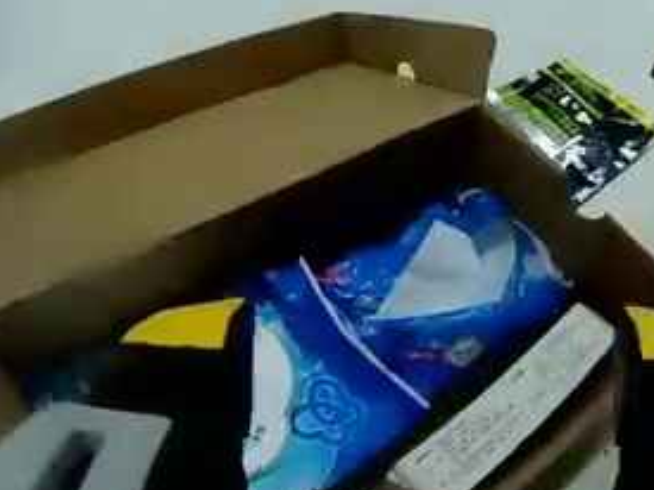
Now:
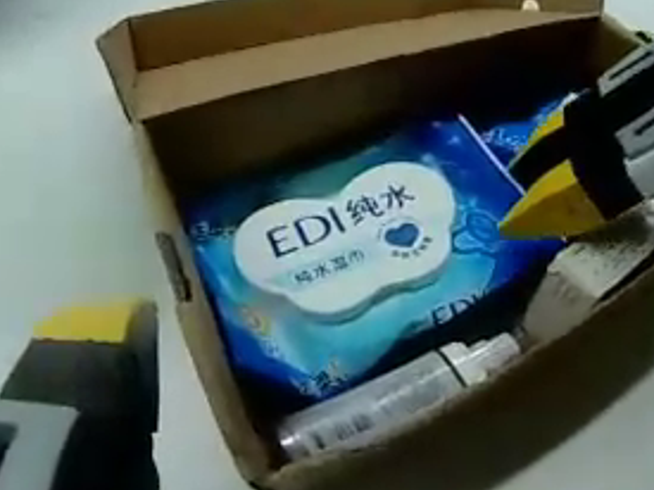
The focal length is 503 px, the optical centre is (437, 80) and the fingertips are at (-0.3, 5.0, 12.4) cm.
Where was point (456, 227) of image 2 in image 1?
[297, 404]
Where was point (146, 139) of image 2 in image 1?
out of view
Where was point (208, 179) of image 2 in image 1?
[45, 352]
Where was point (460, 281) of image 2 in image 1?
[299, 473]
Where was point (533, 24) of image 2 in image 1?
[389, 137]
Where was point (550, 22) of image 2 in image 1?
[412, 129]
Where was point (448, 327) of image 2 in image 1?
out of view
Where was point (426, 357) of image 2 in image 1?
out of view
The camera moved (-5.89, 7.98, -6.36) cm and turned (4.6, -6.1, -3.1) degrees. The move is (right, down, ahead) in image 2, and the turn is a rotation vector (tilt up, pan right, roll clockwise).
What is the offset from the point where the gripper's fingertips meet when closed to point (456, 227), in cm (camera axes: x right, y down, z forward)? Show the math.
Match in image 1: (297, 404)
Lens distortion: too large to triangulate
Estimated depth ≈ 23.3 cm
Right of the camera ≈ 0.9 cm
Down from the camera ≈ 7.0 cm
Offset = (right, down, depth) - fingertips = (0.9, 7.0, 23.3) - (-0.3, 5.0, 12.4) = (1.2, 2.0, 10.9) cm
Is that point where the fingertips would close? no
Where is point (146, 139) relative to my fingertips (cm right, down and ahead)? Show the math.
Match in image 1: out of view, so can't triangulate
Estimated depth ≈ 18.1 cm
Right of the camera ≈ -12.0 cm
Down from the camera ≈ 2.4 cm
Offset = (right, down, depth) - fingertips = (-12.0, 2.4, 18.1) - (-0.3, 5.0, 12.4) = (-11.7, -2.6, 5.7) cm
Is that point where the fingertips would close? no
